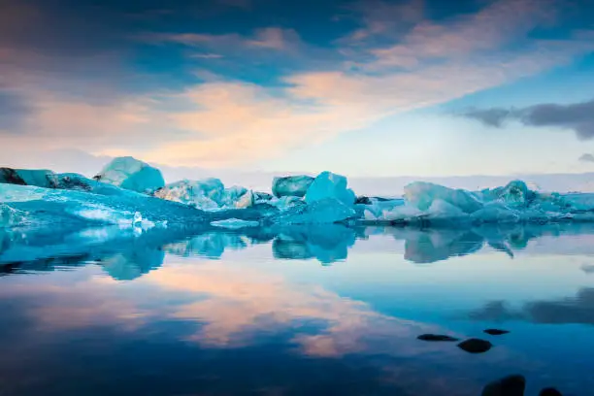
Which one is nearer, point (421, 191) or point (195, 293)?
point (195, 293)

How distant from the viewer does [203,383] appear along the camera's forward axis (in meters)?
2.88

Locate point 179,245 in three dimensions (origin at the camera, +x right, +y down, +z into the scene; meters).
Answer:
(-3.02, 1.20, 12.59)

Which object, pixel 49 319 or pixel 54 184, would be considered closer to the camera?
pixel 49 319

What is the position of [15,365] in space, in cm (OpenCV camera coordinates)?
(-182, 108, 318)

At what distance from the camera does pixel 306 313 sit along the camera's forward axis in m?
4.67

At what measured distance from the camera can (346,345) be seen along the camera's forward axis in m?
3.65

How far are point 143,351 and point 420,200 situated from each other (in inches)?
813

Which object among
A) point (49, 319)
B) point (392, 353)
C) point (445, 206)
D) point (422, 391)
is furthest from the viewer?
point (445, 206)

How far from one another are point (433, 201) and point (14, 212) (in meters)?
18.8

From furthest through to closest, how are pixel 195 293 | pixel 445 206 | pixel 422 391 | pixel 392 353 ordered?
1. pixel 445 206
2. pixel 195 293
3. pixel 392 353
4. pixel 422 391

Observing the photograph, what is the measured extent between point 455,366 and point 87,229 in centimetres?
2042

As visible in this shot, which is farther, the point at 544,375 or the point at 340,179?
the point at 340,179

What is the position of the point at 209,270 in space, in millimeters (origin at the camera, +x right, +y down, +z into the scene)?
(-1381, 1137, 7746)

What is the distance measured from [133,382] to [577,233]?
55.9 ft

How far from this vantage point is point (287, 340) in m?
3.79

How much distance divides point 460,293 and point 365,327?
201 centimetres

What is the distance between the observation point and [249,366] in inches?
125

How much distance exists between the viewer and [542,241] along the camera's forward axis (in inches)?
525

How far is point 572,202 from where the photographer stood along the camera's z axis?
31.2 meters

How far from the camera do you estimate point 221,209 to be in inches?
1233

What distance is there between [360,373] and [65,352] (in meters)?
2.06

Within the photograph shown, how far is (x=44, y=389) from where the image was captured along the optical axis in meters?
2.79
